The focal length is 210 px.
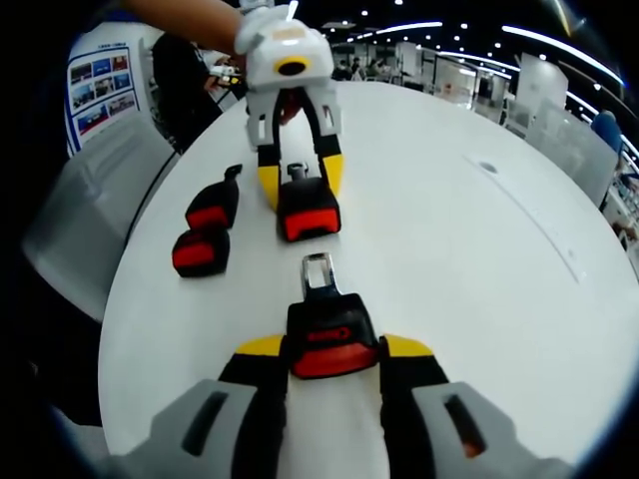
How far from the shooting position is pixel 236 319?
0.138m

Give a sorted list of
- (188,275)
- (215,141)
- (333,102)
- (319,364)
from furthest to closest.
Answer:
(215,141), (333,102), (188,275), (319,364)

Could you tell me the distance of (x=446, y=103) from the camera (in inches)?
29.93

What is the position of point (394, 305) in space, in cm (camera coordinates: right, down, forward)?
(4.8, 4.3, 13.9)

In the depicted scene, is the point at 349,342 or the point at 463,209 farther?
the point at 463,209

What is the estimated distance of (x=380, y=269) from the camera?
0.525ft

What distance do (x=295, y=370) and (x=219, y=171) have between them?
1.051 feet

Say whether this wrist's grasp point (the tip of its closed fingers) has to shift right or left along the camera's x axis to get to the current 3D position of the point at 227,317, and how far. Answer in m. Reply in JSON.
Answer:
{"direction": "left", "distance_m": 0.079}

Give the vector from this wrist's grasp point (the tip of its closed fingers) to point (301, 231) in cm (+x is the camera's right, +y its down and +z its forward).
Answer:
(-2.5, -7.3, 4.2)

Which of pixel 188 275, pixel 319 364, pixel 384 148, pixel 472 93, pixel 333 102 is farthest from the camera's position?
pixel 472 93

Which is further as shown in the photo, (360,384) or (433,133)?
(433,133)

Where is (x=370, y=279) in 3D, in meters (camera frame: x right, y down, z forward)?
(0.033, 0.027, 0.155)

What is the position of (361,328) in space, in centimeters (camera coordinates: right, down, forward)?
(1.9, 4.5, 10.6)

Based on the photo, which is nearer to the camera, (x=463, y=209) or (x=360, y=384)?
(x=360, y=384)

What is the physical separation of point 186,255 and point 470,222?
0.279 metres

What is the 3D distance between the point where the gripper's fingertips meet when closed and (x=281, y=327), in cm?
3.7

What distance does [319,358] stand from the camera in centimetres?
9.7

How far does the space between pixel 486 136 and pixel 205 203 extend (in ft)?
2.283

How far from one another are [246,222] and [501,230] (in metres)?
0.286

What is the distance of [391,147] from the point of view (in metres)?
0.316

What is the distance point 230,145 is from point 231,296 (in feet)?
1.230

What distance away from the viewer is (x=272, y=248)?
18.1 cm

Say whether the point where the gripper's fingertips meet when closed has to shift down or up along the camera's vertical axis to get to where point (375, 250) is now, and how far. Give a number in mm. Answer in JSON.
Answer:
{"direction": "up", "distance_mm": 56}

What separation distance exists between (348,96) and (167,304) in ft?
2.965

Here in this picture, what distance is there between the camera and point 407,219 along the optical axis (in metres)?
0.197

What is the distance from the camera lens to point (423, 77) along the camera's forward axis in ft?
12.201

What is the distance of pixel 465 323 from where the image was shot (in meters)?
0.122
